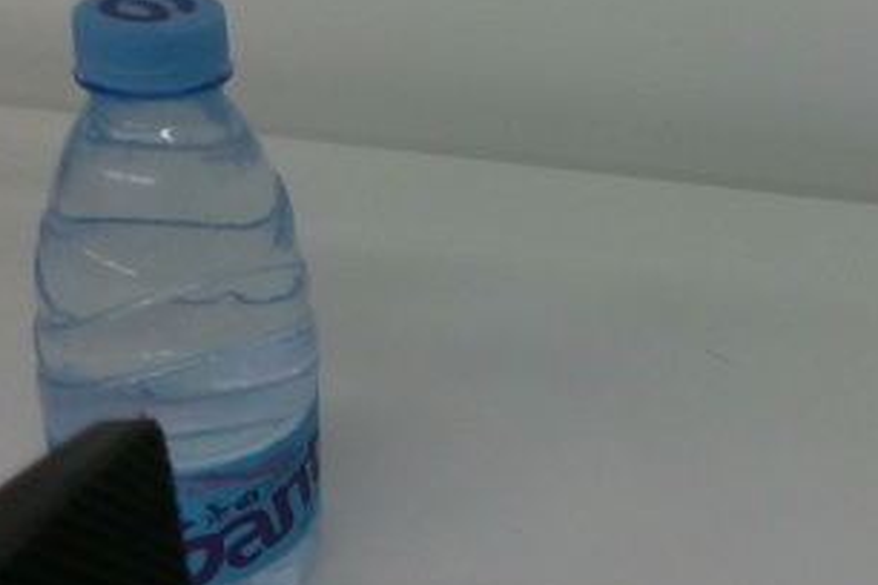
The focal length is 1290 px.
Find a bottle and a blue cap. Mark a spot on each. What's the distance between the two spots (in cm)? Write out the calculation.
Bottle: pixel (176, 339), depth ≈ 29.2 cm
Blue cap: pixel (150, 47), depth ≈ 26.9 cm
Gap across the image ≈ 6.3 cm
Depth gap = 29.2 - 26.9 = 2.3 cm
Distance = √(gap across the image² + depth gap²) = √(6.3² + 2.3²) = 6.7 cm
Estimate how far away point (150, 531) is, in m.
0.117
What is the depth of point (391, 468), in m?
0.398
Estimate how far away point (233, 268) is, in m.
0.295
